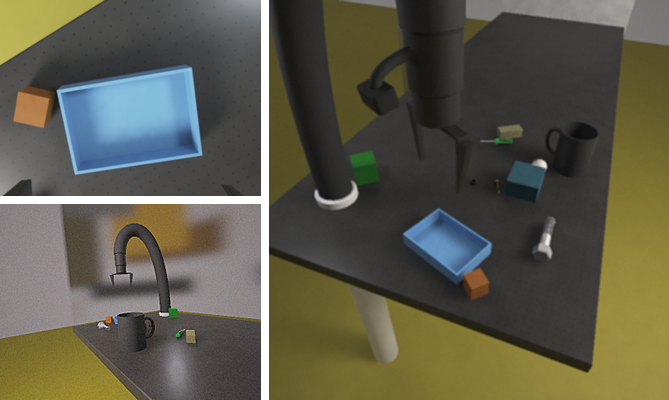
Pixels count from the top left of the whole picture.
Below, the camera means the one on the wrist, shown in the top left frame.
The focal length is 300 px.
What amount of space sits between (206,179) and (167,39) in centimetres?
17.6

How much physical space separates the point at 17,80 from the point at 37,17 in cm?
86.1

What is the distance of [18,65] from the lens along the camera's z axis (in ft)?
1.09

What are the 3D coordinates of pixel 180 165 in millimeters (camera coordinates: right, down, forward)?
(60, 82, 365)

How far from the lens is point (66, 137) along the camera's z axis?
0.35 m

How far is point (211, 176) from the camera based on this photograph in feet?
1.21

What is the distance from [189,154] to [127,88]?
0.10m

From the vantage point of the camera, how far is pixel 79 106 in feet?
1.12

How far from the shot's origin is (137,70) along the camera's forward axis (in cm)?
33.9

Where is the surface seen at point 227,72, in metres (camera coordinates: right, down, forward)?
(0.109, -0.029, 0.343)

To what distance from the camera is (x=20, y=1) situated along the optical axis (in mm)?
1102

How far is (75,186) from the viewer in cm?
36.7

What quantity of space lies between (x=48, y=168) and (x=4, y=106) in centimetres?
9.2

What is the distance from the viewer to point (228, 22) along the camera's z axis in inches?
13.03
